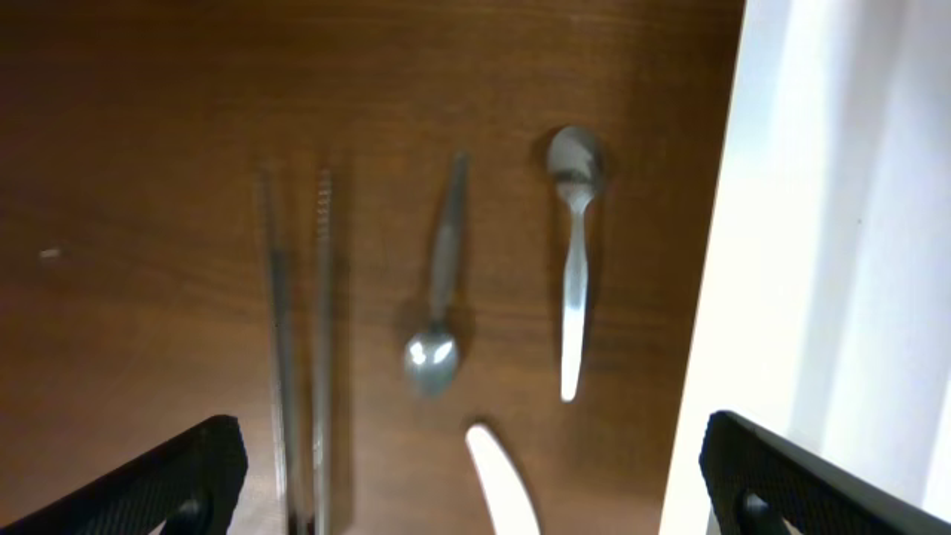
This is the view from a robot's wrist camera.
[request] Compute the lateral displacement of the spoon seen at (431, 357) from the center of the fingertips. [meters] Answer in a sentence.
[reply] The left-right offset of the spoon seen at (431, 357) with respect to the end effector is 0.024m left.
